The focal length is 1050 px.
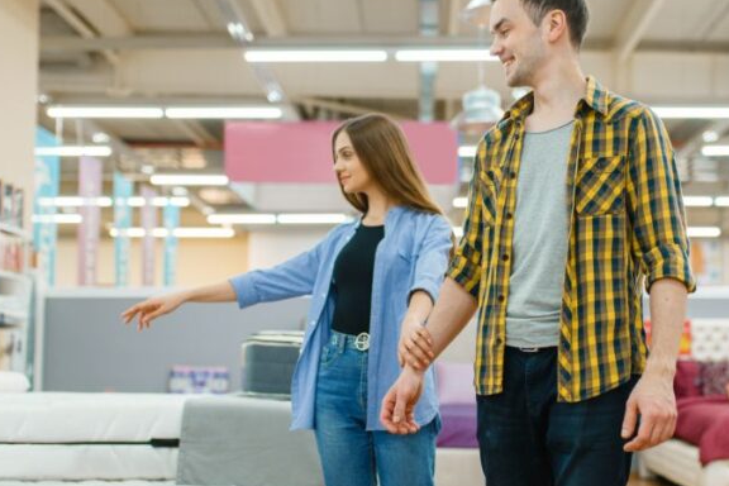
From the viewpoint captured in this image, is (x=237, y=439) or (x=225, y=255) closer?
(x=237, y=439)

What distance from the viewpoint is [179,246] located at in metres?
24.2

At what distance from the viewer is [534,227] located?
5.87ft

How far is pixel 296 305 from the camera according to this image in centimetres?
810

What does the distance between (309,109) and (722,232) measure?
1117 cm

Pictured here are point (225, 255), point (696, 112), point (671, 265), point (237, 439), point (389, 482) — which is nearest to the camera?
point (671, 265)

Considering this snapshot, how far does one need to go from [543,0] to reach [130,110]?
32.3 feet

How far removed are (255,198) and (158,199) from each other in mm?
3732

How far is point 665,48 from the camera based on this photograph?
13.3 m

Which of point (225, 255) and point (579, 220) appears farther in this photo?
point (225, 255)

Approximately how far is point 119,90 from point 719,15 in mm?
7465

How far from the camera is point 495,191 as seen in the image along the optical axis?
189 centimetres

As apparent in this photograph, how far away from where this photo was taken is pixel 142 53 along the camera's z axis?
45.2ft

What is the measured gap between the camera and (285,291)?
103 inches

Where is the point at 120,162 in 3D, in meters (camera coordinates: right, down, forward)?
(-3.76, -1.24, 16.45)

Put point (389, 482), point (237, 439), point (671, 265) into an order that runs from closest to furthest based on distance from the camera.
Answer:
point (671, 265) < point (389, 482) < point (237, 439)

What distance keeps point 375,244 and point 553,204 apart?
70cm

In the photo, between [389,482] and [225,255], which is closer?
[389,482]

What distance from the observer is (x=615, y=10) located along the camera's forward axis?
12.1m

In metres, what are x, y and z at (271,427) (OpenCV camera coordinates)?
(-0.24, 0.48, 2.71)

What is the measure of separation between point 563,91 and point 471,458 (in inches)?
155

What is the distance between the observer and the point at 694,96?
1316 centimetres

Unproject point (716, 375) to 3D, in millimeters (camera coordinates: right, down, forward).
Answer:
(2439, 914, 7117)
